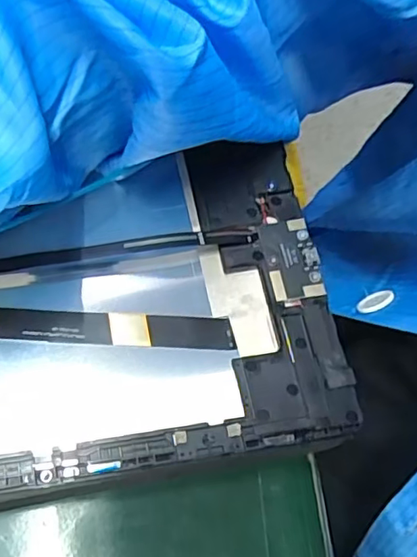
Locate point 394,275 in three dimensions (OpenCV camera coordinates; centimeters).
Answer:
(10.8, 0.2, 35.0)

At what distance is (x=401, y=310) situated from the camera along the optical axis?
313 mm

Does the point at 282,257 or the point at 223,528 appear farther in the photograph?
the point at 282,257

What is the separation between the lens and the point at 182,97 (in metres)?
0.198

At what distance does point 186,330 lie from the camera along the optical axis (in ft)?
0.725

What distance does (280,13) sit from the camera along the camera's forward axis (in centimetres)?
24.3

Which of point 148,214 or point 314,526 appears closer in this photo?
point 314,526

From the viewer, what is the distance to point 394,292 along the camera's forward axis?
1.082ft

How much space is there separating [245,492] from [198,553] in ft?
0.104

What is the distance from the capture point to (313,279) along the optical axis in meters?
0.236

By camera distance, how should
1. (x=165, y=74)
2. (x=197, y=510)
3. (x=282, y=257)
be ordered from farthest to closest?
(x=282, y=257) → (x=197, y=510) → (x=165, y=74)

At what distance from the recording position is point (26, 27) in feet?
0.613

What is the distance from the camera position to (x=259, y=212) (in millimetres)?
251

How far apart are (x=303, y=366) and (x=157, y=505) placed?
81 mm

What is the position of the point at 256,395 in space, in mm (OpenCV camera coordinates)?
(18, 45, 209)

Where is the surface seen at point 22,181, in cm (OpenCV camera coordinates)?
(-5.8, -2.9, 17.1)

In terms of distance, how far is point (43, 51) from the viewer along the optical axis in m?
0.193

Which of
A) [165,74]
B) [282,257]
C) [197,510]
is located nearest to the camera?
[165,74]

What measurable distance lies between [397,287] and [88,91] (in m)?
0.209

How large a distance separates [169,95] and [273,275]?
8.1cm

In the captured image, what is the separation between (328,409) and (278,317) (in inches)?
1.63
